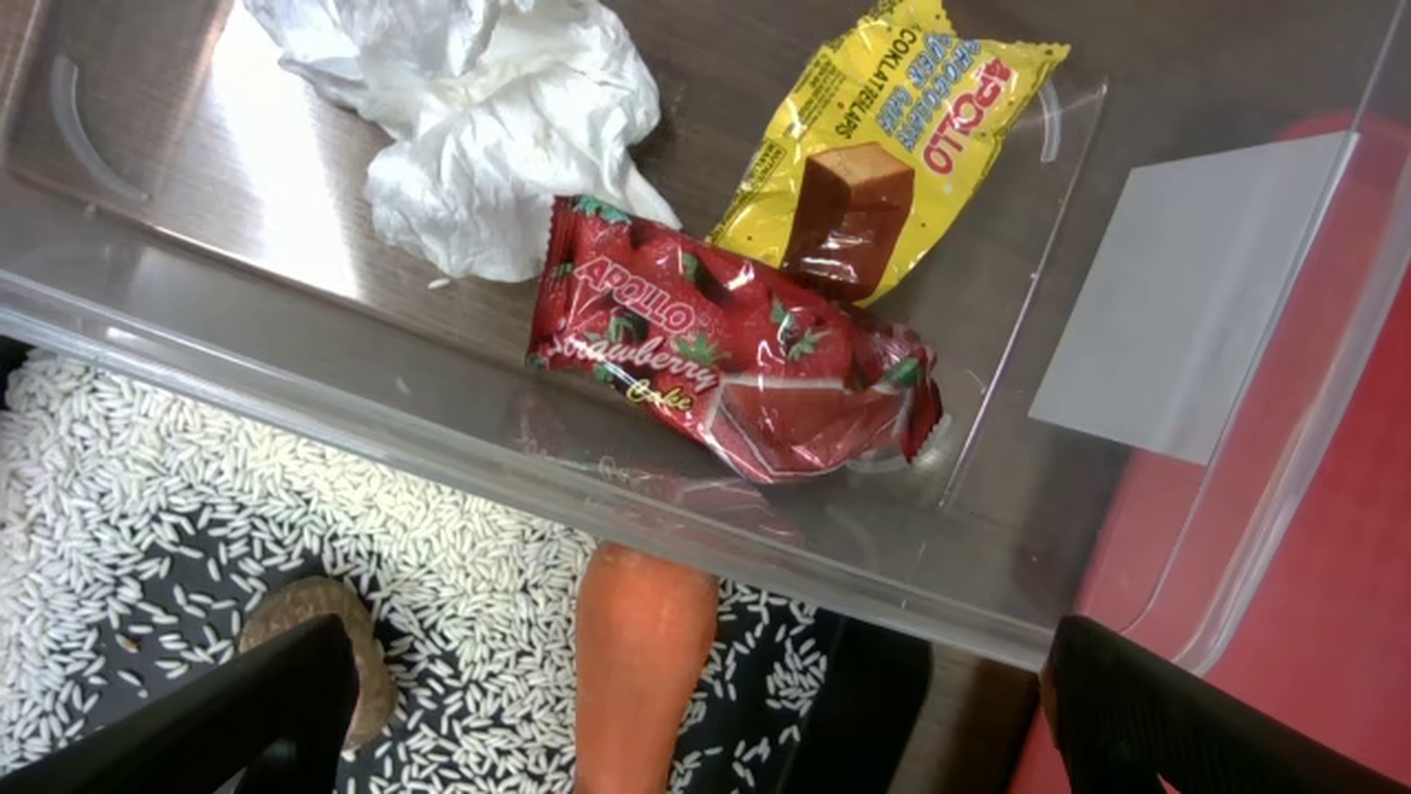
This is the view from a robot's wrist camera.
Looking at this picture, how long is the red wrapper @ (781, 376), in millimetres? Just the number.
107
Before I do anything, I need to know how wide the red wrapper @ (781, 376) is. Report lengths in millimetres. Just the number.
49
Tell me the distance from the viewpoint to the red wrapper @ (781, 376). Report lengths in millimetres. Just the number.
186
